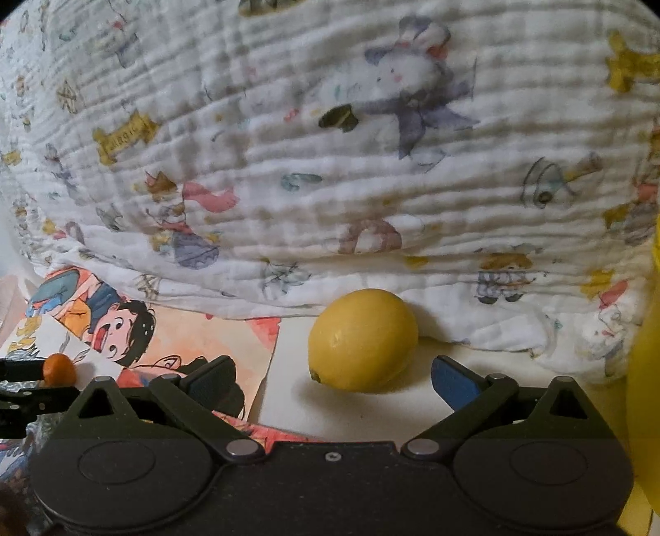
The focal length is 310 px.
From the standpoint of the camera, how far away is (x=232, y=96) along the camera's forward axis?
0.432 feet

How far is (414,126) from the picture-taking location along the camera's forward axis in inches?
4.86

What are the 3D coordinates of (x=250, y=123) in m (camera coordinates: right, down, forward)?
(-0.043, -0.083, 0.140)

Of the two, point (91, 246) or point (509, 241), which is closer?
point (509, 241)

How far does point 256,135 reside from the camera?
0.472 ft

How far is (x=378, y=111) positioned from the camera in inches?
4.83

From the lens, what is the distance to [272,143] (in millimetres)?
145

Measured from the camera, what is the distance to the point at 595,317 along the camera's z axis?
0.161 metres

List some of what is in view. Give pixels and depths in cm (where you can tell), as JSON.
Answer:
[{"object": "yellow lemon", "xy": [363, 339], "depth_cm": 14.9}, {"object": "tangerine", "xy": [60, 369]}, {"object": "yellow container", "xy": [648, 371]}]

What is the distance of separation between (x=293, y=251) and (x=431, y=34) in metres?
0.145

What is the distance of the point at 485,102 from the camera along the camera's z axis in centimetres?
10.6

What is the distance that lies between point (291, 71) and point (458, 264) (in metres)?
0.140

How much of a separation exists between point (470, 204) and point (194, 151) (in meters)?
0.157

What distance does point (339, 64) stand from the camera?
0.112 m

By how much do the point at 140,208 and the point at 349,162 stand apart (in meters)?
0.160

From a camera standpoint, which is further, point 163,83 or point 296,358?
point 296,358

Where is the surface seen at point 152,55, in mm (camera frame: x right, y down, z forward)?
(-106, -133, 119)

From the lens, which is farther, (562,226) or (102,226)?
(102,226)
